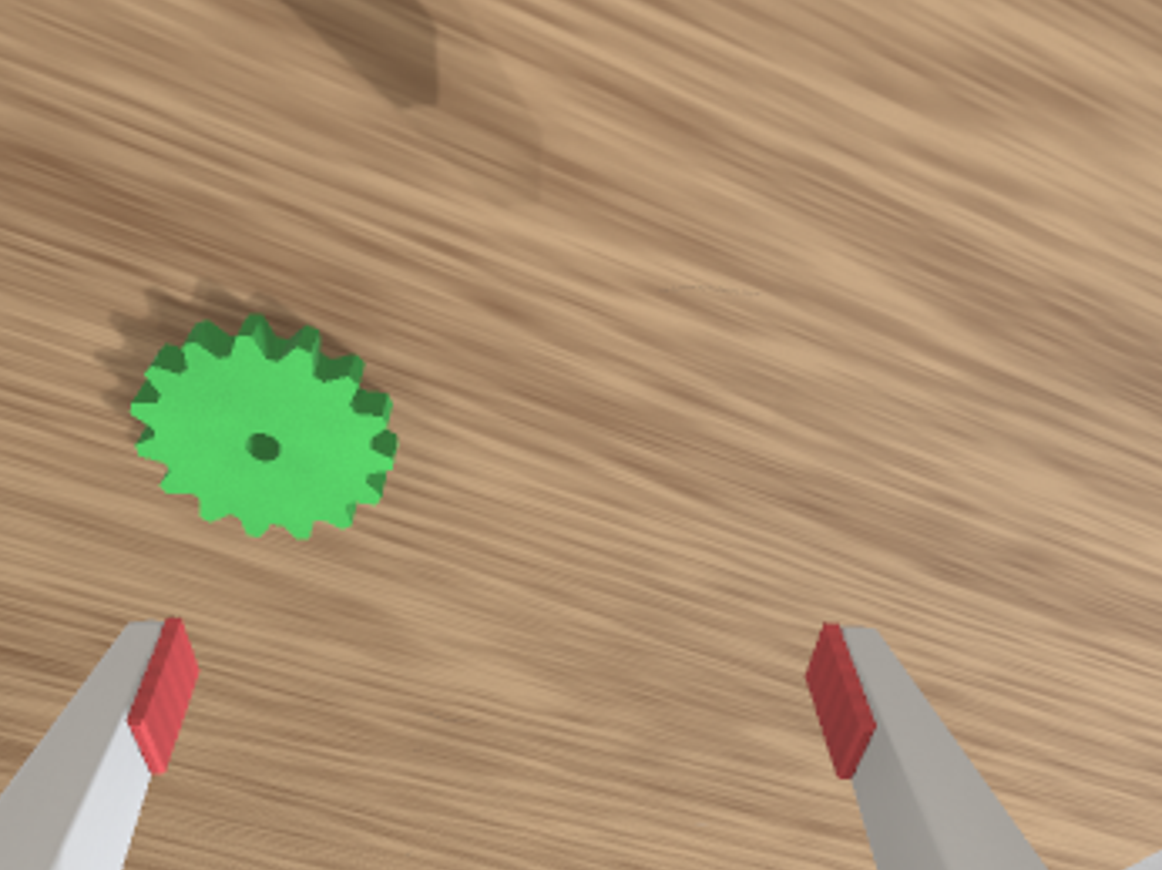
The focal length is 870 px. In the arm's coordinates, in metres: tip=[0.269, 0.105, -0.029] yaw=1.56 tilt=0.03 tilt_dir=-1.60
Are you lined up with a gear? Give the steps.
Gear: pixel (277, 398)
Where the gripper would land: (515, 381)
Gap right in the image ≈ -0.044 m
Gap up in the image ≈ 0.001 m
Image right, in the arm's axes = (cos(yaw), sin(yaw)) = (cos(1.56), sin(1.56)) = (0.011, 1.000)
Image up, in the arm's axes = (-sin(yaw), cos(yaw)) = (-1.000, 0.011)
Move = gap right × image right + gap up × image up = -0.044 × (0.011, 1.000) + 0.001 × (-1.000, 0.011) = (-0.001, -0.044) m
Target = tip + move = (0.269, 0.105) + (-0.001, -0.044) = (0.268, 0.061) m
Length of the move = √((-0.001)² + (-0.044)²) = 0.044 m
Lined up (within 0.02 m)? 0.044 ≥ 0.02, so no
